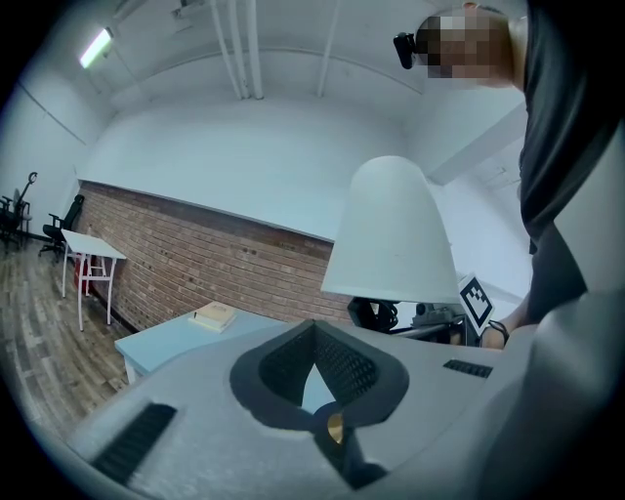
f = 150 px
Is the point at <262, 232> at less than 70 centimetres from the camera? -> No.
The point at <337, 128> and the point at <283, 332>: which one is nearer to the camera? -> The point at <283, 332>.
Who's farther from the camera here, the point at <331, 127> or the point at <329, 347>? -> The point at <331, 127>.
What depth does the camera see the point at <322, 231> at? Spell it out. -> One hundred four centimetres.
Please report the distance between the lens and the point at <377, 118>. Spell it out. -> One hundred thirty-five centimetres.
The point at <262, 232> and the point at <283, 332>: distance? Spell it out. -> One hundred twelve centimetres.
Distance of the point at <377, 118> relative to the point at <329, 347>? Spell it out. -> Two hundred nineteen centimetres.
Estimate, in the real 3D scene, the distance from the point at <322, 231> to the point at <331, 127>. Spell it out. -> One hundred eleven centimetres.
